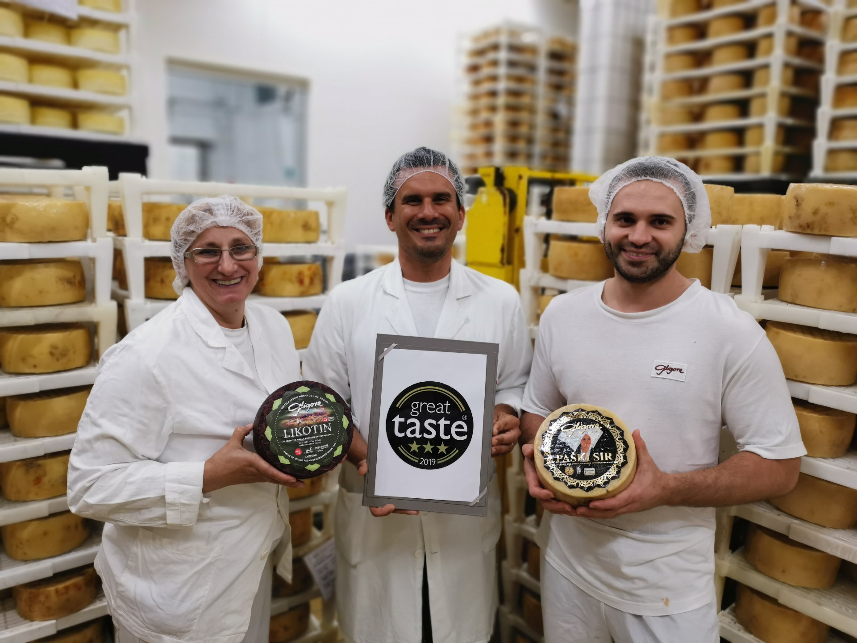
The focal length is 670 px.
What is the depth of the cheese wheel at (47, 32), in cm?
259.4
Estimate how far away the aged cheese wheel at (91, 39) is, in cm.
266.4
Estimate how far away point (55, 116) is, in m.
2.606
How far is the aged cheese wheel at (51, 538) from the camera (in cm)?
161.8
